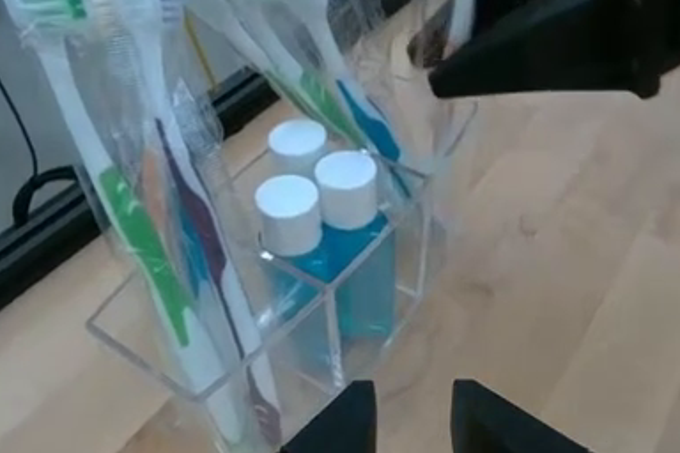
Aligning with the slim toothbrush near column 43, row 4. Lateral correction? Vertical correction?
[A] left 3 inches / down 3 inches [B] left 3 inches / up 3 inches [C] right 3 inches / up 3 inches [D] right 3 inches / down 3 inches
[B] left 3 inches / up 3 inches

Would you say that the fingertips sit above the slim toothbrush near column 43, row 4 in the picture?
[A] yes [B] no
[B] no

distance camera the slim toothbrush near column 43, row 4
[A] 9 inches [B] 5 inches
[B] 5 inches

